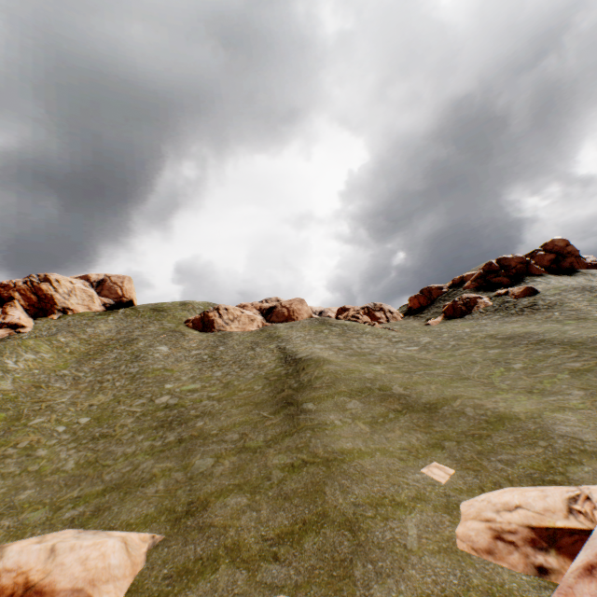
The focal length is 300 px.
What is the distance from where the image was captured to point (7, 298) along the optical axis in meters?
60.3

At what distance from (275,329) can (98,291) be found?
52442 mm

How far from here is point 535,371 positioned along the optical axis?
19.0 m

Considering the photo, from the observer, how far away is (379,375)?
21.5 m

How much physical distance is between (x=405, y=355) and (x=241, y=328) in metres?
34.0

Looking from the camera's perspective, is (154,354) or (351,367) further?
(154,354)

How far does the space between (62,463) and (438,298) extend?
57484 millimetres

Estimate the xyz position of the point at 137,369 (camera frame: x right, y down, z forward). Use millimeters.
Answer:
(-18210, 8076, 33781)

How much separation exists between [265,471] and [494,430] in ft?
32.9

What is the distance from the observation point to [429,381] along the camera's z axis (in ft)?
66.2

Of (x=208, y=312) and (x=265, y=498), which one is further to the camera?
(x=208, y=312)

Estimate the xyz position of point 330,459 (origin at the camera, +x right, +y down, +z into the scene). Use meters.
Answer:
(1.32, 6.60, 12.23)

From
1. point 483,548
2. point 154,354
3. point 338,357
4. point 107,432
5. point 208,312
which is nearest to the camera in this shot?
point 483,548

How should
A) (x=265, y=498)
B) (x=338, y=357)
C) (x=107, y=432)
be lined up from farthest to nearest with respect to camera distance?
(x=338, y=357) > (x=107, y=432) > (x=265, y=498)

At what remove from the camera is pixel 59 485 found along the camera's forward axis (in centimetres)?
1543

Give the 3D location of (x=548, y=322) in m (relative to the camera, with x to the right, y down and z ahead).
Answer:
(25.33, 2.41, 30.19)

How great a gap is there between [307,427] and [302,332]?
1117 inches

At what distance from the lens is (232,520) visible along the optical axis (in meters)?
10.2

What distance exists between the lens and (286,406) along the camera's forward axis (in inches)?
736

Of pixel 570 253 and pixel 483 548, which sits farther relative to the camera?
pixel 570 253

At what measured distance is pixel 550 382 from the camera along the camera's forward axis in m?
17.0

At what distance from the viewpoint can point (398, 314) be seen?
5844 cm

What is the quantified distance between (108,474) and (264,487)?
990cm
